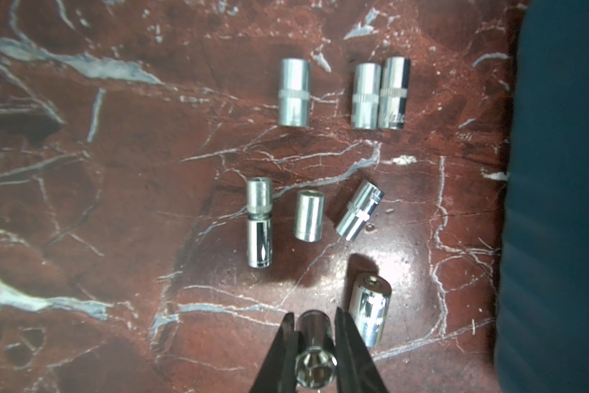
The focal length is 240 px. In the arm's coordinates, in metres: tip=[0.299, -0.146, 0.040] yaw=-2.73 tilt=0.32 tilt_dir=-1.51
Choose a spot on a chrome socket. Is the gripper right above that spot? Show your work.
Chrome socket: pixel (370, 300)
Spot straight below the gripper: (316, 322)
Error right in the image ≈ 0.025 m
Error up in the image ≈ 0.000 m
Image right, in the arm's axes = (cos(yaw), sin(yaw)) = (cos(-2.73), sin(-2.73)) = (-0.916, -0.400)
Image up, in the arm's axes = (-sin(yaw), cos(yaw)) = (0.400, -0.916)
Move = error right × image right + error up × image up = 0.025 × (-0.916, -0.400) + 0.000 × (0.400, -0.916) = (-0.023, -0.010) m
Target = tip + move = (0.299, -0.146) + (-0.023, -0.010) = (0.276, -0.156) m
Length of the move = √((-0.023)² + (-0.010)²) = 0.025 m
Lined up (within 0.02 m)? 0.025 ≥ 0.02, so no
